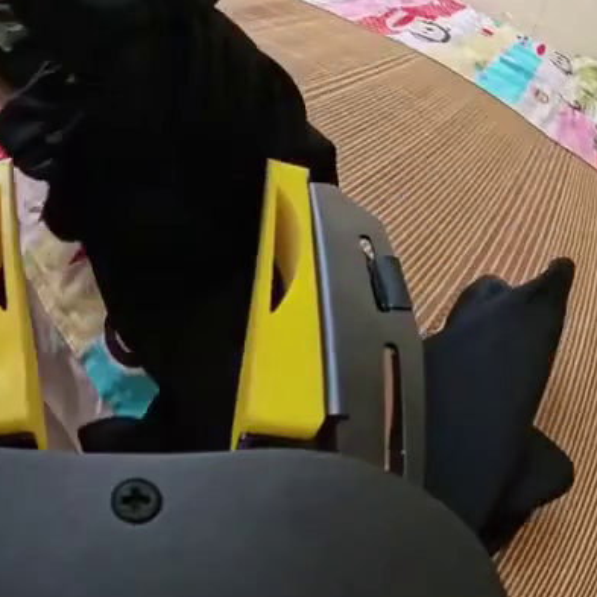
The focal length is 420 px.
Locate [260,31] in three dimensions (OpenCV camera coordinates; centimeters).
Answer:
(-3.9, -45.4, 64.6)

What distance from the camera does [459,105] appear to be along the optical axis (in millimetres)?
652

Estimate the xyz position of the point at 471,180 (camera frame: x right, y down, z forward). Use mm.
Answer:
(222, -130, 519)

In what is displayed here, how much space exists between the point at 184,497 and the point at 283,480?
0.013 m

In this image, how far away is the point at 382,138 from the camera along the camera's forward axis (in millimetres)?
514

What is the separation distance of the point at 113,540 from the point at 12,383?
0.104 ft

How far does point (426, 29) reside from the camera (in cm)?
91.0

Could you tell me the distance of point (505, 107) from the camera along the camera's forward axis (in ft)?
2.342

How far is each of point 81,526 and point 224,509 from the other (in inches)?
0.70

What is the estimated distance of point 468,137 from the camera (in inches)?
23.24

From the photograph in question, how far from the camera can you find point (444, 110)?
622mm

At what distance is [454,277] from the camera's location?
403 mm

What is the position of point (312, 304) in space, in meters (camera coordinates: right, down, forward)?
(0.003, 0.001, 0.087)

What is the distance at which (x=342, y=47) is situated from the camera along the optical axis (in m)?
0.679

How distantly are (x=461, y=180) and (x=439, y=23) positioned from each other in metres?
0.748

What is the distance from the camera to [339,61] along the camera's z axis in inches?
24.93

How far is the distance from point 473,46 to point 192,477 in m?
1.154
